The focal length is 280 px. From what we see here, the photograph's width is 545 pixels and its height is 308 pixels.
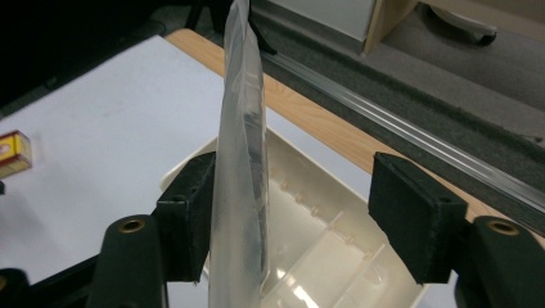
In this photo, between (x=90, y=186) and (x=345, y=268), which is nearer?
(x=345, y=268)

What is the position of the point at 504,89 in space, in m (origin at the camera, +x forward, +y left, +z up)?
(1.236, -1.037, 0.289)

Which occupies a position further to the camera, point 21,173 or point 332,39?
point 332,39

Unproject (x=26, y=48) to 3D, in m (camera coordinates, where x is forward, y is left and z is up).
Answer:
(1.106, 0.978, 0.422)

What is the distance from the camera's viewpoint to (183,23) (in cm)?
166.5

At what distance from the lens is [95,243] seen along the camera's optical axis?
0.331 meters

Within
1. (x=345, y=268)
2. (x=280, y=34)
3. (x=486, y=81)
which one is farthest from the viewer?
(x=280, y=34)

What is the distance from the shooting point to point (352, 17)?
1333 mm

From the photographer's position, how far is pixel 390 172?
0.086 metres

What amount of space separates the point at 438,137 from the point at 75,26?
1.624 meters

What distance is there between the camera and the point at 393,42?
145.4cm

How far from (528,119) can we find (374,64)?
0.667 m

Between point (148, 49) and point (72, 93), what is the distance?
6.09 inches

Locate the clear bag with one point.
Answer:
(241, 168)

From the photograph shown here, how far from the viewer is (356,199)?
10.08 inches

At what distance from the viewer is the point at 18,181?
15.12 inches

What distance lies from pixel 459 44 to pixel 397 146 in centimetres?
77.4

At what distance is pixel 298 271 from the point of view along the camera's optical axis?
30.2cm
